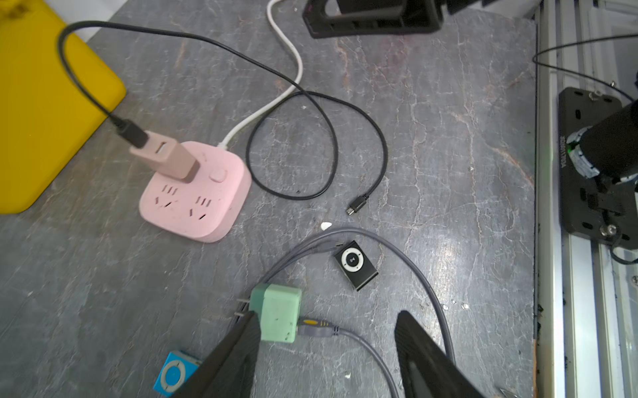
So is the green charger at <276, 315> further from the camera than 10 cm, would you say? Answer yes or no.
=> Yes
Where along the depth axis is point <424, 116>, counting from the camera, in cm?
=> Approximately 31.4 cm.
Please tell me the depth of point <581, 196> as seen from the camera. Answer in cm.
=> Maybe 25.5 cm.
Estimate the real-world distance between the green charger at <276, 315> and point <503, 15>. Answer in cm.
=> Roughly 57.9 cm in a straight line.
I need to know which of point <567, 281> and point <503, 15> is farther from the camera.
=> That would be point <503, 15>.
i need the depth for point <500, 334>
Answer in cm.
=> About 21.9 cm.
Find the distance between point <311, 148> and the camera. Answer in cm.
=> Maybe 29.7 cm.
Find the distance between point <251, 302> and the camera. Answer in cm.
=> Its depth is about 20.1 cm.
